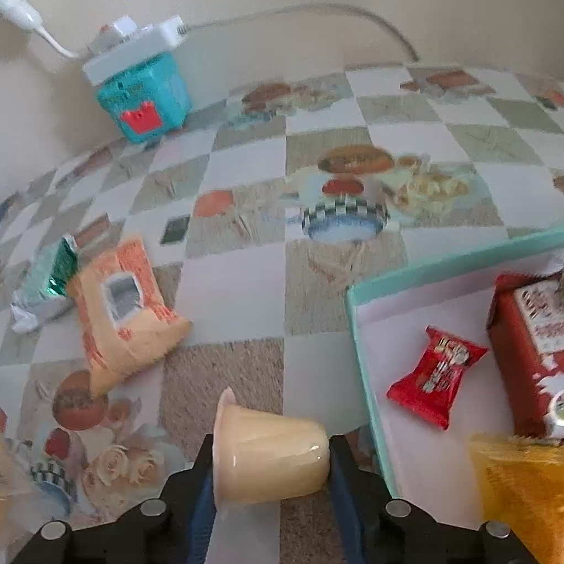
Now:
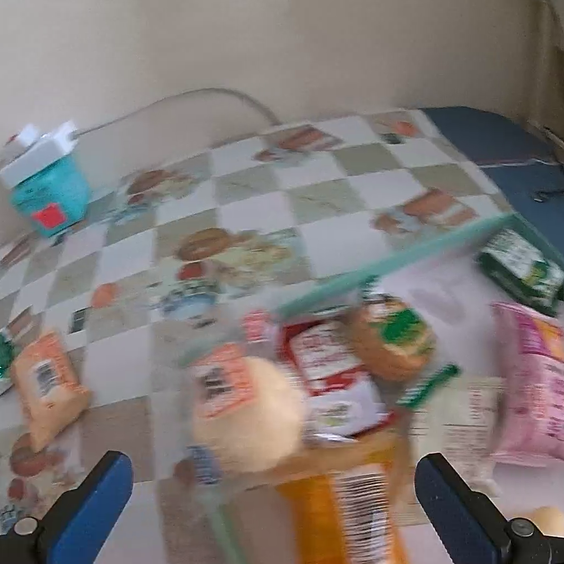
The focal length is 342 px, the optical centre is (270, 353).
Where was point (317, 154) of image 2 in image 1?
[473, 97]
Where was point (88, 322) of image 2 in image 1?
[190, 232]
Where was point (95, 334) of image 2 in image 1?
[199, 248]
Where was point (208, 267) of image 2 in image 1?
[366, 186]
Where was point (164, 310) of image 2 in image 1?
[307, 227]
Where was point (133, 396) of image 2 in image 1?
[256, 337]
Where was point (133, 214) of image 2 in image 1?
[253, 122]
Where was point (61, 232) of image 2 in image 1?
[153, 138]
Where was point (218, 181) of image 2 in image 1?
[362, 100]
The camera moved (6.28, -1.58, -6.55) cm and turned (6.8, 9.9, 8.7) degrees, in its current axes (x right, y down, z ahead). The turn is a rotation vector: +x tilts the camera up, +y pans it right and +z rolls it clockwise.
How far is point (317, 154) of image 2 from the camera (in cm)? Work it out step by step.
Match in image 1: (473, 97)
Lens distortion: too large to triangulate
Depth: about 33.1 cm
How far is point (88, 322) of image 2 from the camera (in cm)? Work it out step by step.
Match in image 1: (190, 232)
Lens distortion: too large to triangulate
Depth: about 27.5 cm
